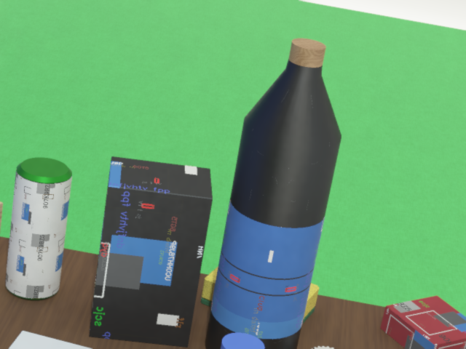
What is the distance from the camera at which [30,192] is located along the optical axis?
112.8 centimetres

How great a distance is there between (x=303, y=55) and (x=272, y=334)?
0.261 m

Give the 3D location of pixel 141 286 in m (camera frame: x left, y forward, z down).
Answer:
(0.085, 1.115, 0.104)

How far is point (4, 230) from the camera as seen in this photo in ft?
9.863

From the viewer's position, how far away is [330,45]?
192.96 inches

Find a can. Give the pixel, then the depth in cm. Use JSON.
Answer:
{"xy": [38, 228], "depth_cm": 114.2}

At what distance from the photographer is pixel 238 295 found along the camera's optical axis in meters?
1.094

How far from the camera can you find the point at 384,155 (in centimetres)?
387.9

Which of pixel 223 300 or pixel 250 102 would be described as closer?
pixel 223 300

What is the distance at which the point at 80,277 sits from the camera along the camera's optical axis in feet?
4.052

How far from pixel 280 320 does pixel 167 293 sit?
0.108 meters

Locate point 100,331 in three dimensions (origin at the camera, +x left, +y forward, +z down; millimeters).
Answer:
(125, 1133, 148)

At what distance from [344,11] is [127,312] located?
173.48 inches

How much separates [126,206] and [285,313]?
6.88 inches

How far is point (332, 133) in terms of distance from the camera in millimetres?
1046

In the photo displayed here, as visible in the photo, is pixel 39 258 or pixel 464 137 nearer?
pixel 39 258

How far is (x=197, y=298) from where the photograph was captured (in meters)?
1.234

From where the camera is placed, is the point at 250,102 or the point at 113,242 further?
the point at 250,102
